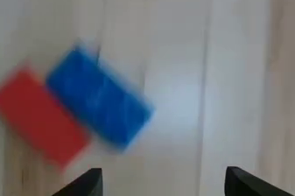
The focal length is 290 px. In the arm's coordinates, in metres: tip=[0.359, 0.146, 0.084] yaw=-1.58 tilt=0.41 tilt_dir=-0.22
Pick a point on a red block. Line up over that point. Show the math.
Red block: pixel (38, 129)
Spot straight below the gripper: (138, 164)
Gap right in the image ≈ -0.063 m
Gap up in the image ≈ 0.023 m
Image right, in the arm's axes = (cos(yaw), sin(yaw)) = (cos(-1.58), sin(-1.58)) = (-0.009, -1.000)
Image up, in the arm's axes = (-sin(yaw), cos(yaw)) = (1.000, -0.009)
Move = gap right · image right + gap up · image up = -0.063 · (-0.009, -1.000) + 0.023 · (1.000, -0.009) = (0.024, 0.063) m
Goal = tip + move = (0.359, 0.146) + (0.024, 0.063) = (0.383, 0.209) m
Length of the move = √(0.024² + 0.063²) = 0.067 m
Lined up before moving (within 0.02 m)? 0.067 ≥ 0.02, so no
